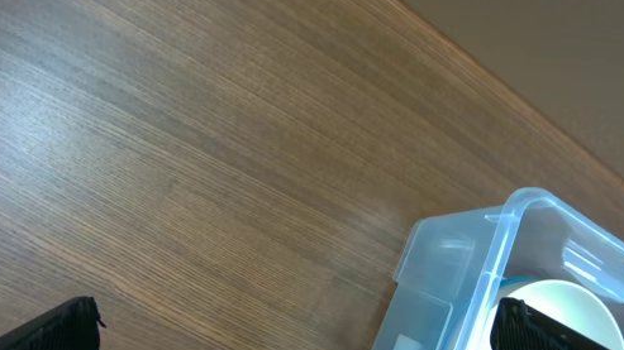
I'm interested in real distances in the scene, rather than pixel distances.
Kindly provide the distance between the spot at pixel x=260, y=17 and the spot at pixel x=299, y=302. Tell me briefly.
Approximately 26.3cm.
Give me the range from the camera to the spot at pixel x=299, y=302. Tell me briefly.
36.2cm.
Estimate how far from the lens the spot at pixel x=443, y=139 is. Tell me briefly.
Somewhere near 43.2cm.
farther from camera: the spot at pixel x=558, y=325 or the spot at pixel x=570, y=24? Answer in a sentence.
I'd go with the spot at pixel x=570, y=24.
Judging by depth only, is the spot at pixel x=260, y=17 nearer to the viewer than the spot at pixel x=465, y=271?
No
